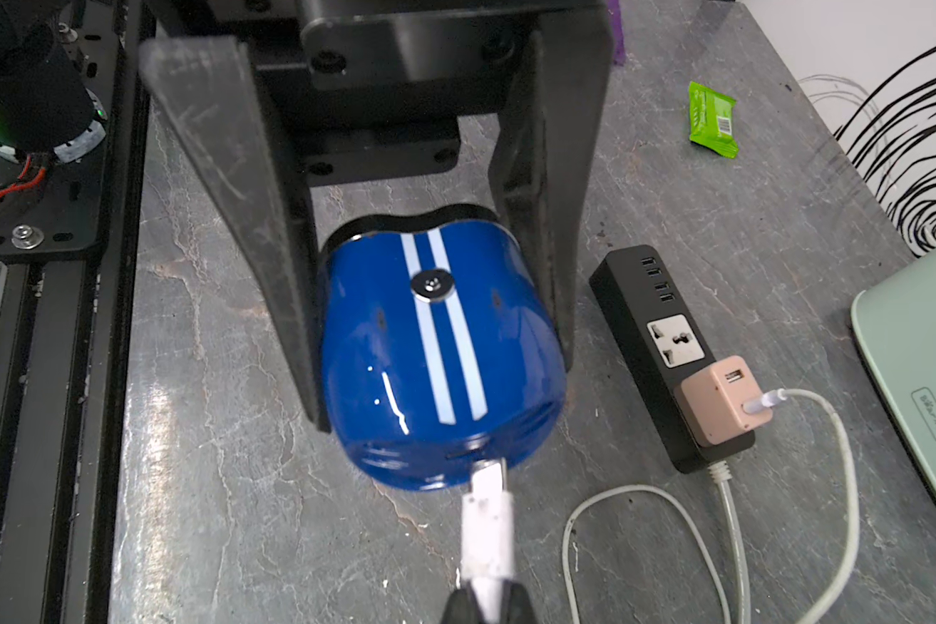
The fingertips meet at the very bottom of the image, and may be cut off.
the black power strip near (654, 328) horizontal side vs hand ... right
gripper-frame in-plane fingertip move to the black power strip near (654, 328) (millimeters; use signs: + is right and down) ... (118, 61)
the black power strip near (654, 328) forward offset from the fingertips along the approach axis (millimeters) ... 251
